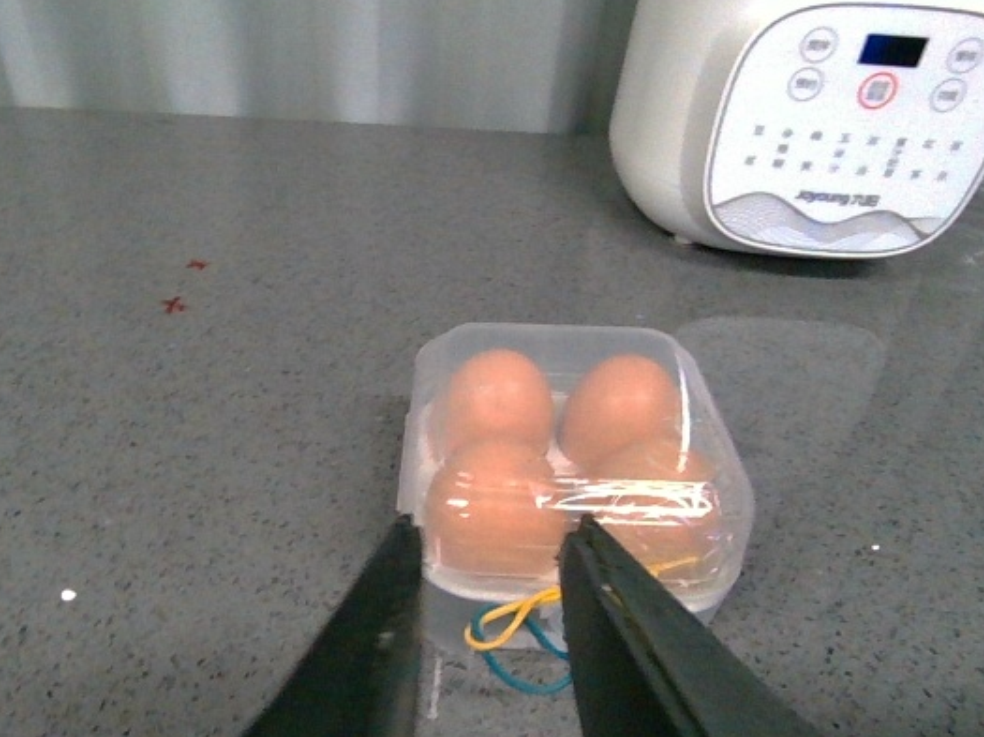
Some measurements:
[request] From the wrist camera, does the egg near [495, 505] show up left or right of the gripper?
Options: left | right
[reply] right
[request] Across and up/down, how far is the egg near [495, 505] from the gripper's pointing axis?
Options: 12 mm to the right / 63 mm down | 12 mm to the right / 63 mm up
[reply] 12 mm to the right / 63 mm down
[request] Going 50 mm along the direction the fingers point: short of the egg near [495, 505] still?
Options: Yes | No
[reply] Yes
